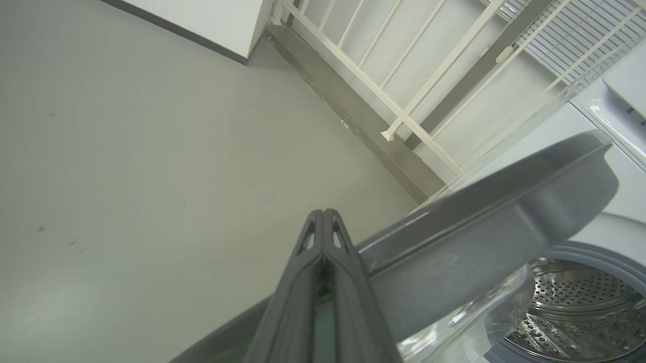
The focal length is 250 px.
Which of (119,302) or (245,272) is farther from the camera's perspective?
(245,272)

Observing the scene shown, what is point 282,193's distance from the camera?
2.803 feet

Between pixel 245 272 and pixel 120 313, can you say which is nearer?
pixel 120 313

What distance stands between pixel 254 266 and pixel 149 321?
257 millimetres

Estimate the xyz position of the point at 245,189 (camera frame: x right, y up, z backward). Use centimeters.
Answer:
(-25.0, 1.3, -77.5)

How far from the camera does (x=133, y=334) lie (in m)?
0.456

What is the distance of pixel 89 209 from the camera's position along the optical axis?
509 mm

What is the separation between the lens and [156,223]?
578mm

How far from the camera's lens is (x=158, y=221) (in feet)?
1.911

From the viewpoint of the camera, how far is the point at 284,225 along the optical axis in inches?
31.39

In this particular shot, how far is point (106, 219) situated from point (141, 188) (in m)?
0.103

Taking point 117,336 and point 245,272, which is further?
point 245,272

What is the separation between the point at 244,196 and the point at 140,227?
0.282 m

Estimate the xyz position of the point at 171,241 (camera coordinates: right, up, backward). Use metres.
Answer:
(-0.366, -0.115, -0.579)

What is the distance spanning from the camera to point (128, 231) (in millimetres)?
536

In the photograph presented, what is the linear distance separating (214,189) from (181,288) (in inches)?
11.05

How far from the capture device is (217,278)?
599 mm

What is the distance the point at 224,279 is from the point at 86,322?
0.264 meters

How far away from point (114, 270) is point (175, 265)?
0.372ft

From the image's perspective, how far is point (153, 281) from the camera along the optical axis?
51.9cm

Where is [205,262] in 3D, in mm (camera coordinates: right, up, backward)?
(-294, -171, -600)
